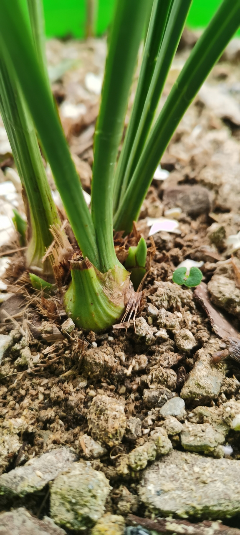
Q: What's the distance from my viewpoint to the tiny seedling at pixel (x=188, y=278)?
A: 20cm
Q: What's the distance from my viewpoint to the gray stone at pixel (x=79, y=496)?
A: 15cm
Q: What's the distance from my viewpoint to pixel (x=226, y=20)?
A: 15cm
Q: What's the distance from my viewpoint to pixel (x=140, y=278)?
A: 21cm
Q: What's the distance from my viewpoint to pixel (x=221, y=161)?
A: 28cm
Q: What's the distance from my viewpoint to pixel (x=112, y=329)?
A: 19cm
